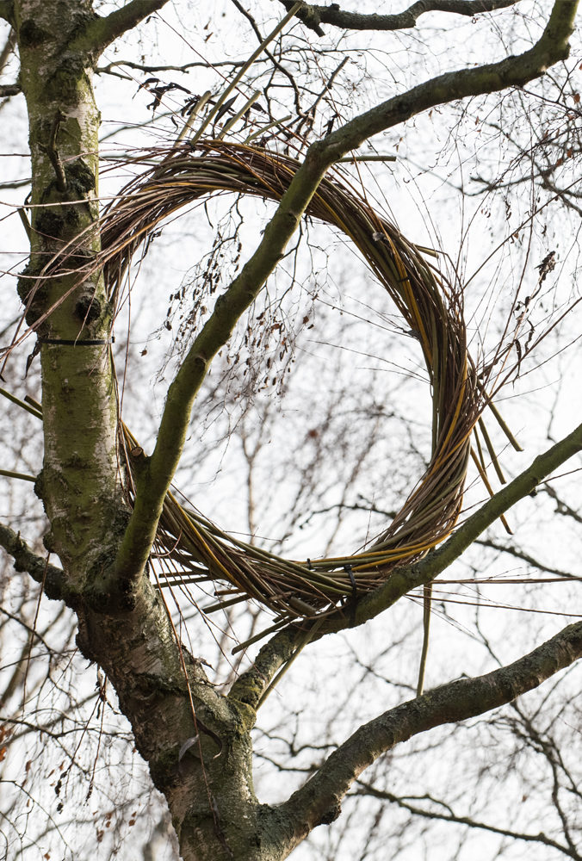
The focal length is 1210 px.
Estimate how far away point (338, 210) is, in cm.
209.7
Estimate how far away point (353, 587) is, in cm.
193.8
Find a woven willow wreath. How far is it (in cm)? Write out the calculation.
Position in the image: (422, 319)
Edge pixels: (250, 147), (374, 588)
Span in pixels = √((374 − 250)² + (588 − 147)²) = 458 px
True span ≈ 77.0 cm
Distance from the camera = focal length × true span ÷ span in pixels = 1210 × 77.0 ÷ 458 = 203.4 cm
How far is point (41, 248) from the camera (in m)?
1.865
